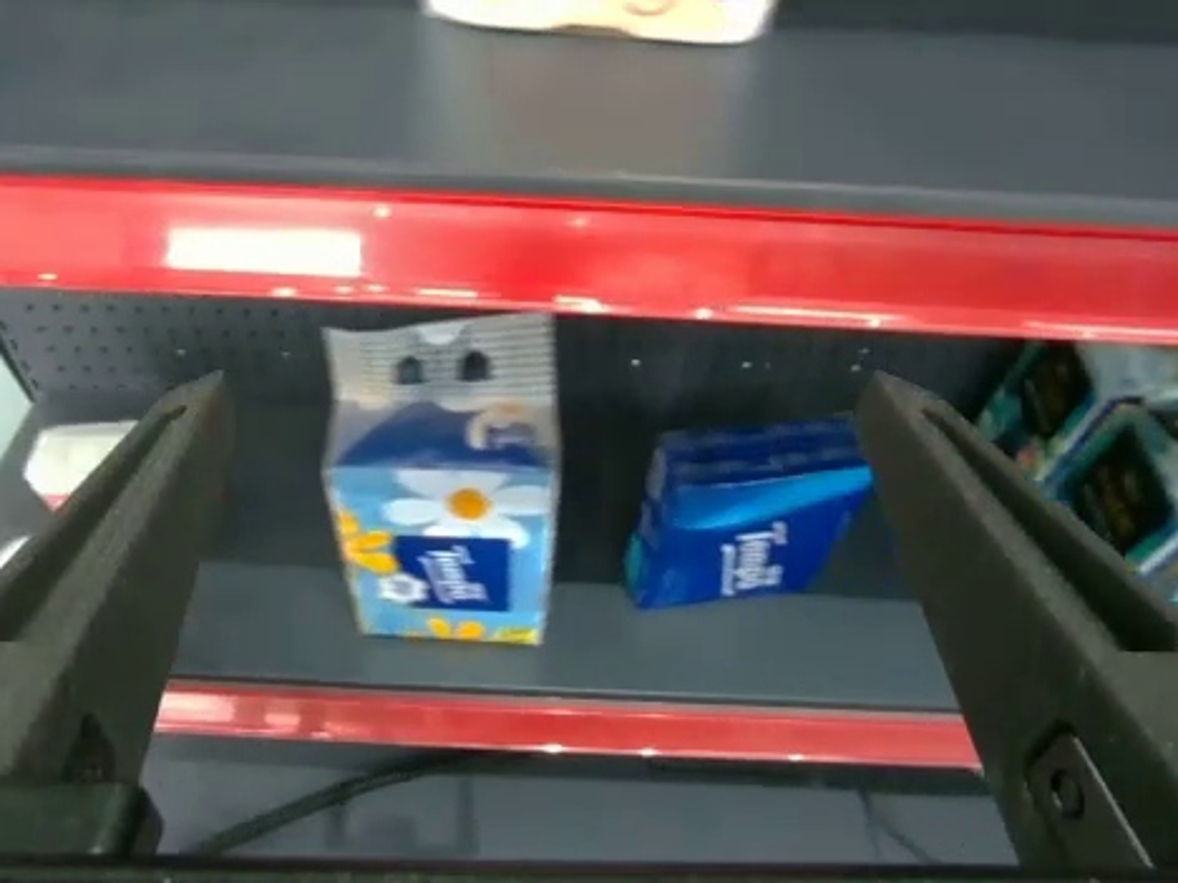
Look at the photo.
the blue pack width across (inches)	6.3
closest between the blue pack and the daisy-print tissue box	daisy-print tissue box
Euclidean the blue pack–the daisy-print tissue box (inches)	8.9
